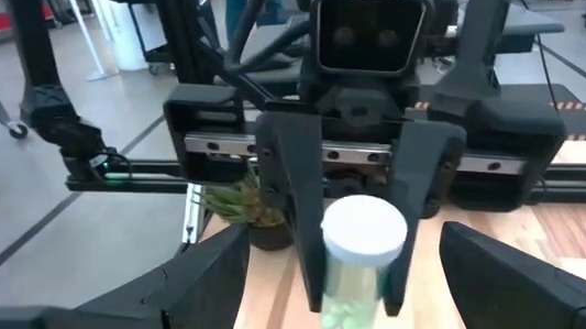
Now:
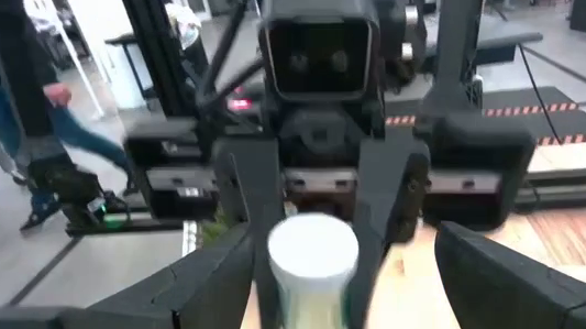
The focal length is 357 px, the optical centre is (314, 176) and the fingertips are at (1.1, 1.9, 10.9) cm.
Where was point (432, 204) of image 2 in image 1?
[456, 182]
